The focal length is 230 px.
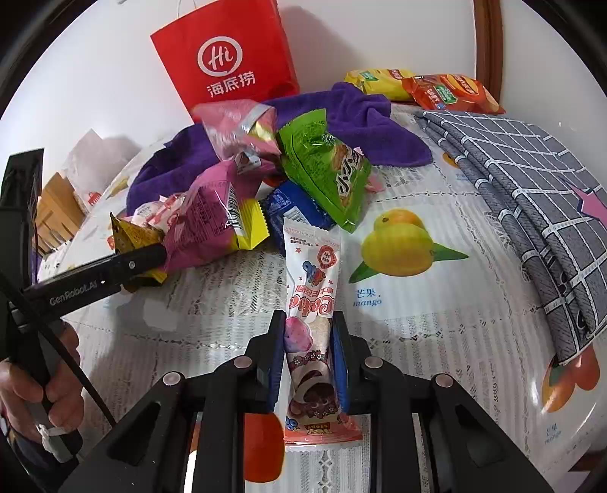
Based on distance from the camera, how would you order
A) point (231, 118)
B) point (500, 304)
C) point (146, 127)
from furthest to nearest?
point (146, 127)
point (231, 118)
point (500, 304)

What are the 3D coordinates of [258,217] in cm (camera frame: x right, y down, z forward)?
(-3.6, -3.0, 16.3)

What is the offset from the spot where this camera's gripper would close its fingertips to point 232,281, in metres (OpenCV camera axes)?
(-0.056, -0.020, 0.034)

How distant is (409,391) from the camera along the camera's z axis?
0.201 ft

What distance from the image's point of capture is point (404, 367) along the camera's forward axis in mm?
108

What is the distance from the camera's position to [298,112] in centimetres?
34.1

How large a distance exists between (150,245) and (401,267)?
18.4 cm

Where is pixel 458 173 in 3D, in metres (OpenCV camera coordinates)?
(0.154, -0.088, 0.193)

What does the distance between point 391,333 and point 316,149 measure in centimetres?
12.6

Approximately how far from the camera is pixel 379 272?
0.478 feet

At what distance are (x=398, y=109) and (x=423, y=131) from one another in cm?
10.4

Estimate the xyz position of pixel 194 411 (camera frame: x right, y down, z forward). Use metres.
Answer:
(-0.039, 0.053, 0.061)

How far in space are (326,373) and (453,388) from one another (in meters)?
0.056

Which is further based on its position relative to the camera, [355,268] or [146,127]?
[146,127]

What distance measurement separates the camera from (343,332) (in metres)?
0.097

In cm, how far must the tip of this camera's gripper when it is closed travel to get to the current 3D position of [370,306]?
3.7

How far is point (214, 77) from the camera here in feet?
1.014

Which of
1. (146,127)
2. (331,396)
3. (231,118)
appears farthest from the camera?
(146,127)

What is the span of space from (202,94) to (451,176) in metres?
0.448

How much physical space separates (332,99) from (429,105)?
161mm

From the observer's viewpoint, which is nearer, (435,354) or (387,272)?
(435,354)

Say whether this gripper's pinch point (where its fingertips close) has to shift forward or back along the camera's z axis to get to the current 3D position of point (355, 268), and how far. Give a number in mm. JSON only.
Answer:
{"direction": "forward", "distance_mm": 22}

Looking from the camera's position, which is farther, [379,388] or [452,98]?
[452,98]

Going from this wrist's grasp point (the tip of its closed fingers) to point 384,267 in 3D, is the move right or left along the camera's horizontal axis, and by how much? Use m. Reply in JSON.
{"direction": "right", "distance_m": 0.049}

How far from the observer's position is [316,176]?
154 millimetres

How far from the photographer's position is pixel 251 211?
16.3 cm

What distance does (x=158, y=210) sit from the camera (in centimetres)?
22.0
